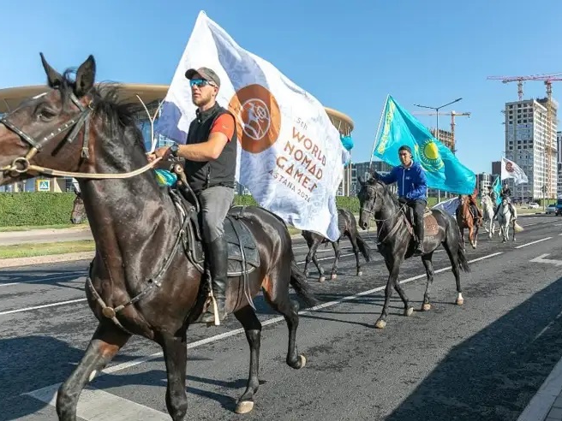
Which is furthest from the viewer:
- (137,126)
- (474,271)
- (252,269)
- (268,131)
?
(474,271)

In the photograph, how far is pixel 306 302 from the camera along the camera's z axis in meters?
6.03

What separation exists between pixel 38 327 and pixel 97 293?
16.2ft

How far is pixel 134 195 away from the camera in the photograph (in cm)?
333

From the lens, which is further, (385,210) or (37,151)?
(385,210)

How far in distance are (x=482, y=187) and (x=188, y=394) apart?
83.2 feet

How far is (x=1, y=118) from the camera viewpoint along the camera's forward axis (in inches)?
108

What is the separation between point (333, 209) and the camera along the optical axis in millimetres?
6090

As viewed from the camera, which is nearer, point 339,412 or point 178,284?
point 178,284

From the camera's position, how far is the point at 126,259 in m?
3.30

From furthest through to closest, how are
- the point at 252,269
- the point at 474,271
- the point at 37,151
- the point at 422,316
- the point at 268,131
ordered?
1. the point at 474,271
2. the point at 422,316
3. the point at 268,131
4. the point at 252,269
5. the point at 37,151

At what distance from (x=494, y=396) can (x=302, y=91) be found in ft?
13.6

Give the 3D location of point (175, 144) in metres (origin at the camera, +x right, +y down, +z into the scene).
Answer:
(-0.78, -0.49, 3.62)

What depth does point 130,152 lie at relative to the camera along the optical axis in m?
3.31

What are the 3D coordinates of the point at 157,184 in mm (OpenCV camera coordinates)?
(-904, -191, 3573)

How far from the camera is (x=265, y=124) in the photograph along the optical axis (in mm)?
6099

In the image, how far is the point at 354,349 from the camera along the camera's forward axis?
6530 mm

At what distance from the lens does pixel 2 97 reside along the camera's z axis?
189ft

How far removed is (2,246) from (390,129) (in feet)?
53.2

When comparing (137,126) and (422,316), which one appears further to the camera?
(422,316)

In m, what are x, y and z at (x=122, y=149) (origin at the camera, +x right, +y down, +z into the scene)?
(-1.05, -0.41, 3.25)

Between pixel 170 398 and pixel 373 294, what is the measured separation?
7468 mm

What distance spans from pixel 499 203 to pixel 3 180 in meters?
27.4
